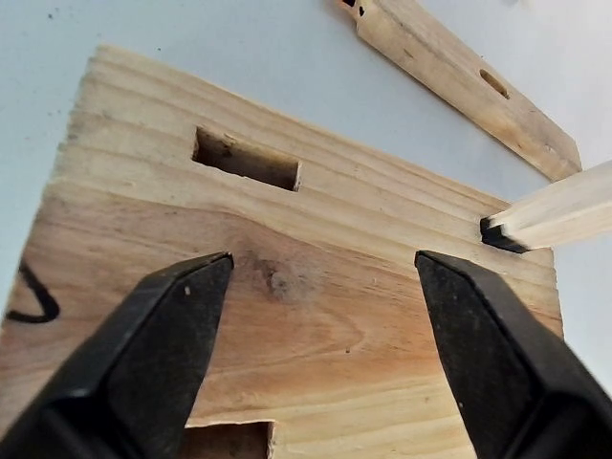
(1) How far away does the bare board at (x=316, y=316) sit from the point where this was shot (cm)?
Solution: 11.0 centimeters
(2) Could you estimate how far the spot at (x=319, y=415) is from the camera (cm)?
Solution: 10.3 centimeters
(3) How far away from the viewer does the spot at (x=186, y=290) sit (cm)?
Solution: 7.1 centimeters
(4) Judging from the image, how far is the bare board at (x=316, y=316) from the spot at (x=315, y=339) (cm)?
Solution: 0.9 centimeters
